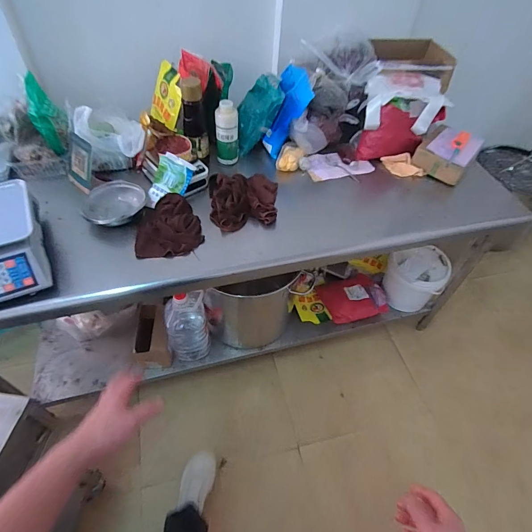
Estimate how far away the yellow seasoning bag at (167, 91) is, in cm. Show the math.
Edges: (172, 64), (160, 123)
True size: about 18.5 cm
Size in pixels = sqrt((172 - 160)^2 + (123 - 64)^2) = 60 px
Focal length: about 350 px
Depth = focal length * true size / size in pixels = 350 * 18.5 / 60 = 107.9 cm
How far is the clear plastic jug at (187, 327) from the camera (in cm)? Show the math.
Edges: (182, 293), (192, 362)
True size: about 26.0 cm
Size in pixels = sqrt((192 - 182)^2 + (362 - 293)^2) = 70 px
Depth = focal length * true size / size in pixels = 350 * 26.0 / 70 = 130.0 cm
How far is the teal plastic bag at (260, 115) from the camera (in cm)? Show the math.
Edges: (279, 80), (238, 144)
True size: about 25.3 cm
Size in pixels = sqrt((279 - 238)^2 + (144 - 80)^2) = 76 px
Depth = focal length * true size / size in pixels = 350 * 25.3 / 76 = 116.5 cm
